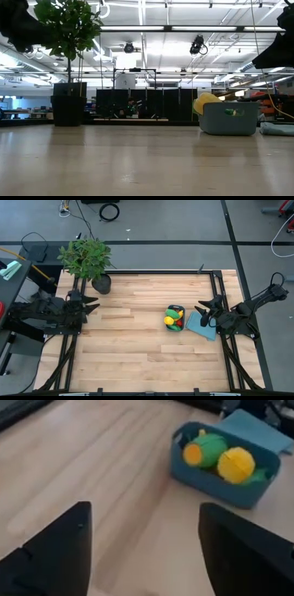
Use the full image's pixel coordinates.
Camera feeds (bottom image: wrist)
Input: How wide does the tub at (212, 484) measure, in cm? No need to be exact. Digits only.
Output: 15
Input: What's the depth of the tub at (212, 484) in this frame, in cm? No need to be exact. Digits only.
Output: 50
